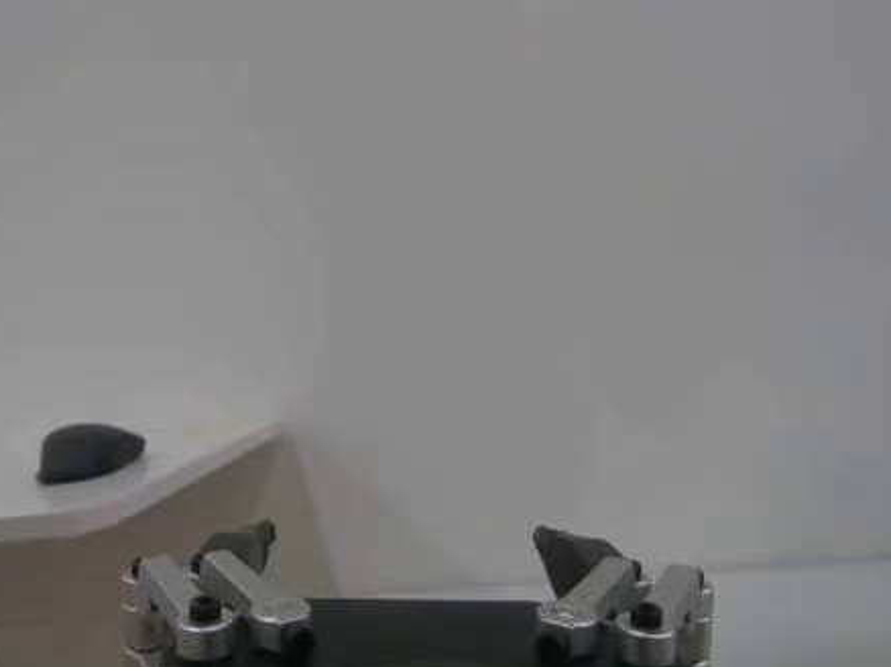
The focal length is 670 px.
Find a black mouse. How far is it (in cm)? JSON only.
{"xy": [86, 448], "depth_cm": 53.2}
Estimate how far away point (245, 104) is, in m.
0.690
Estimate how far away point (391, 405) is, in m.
0.711
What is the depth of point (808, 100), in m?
0.610
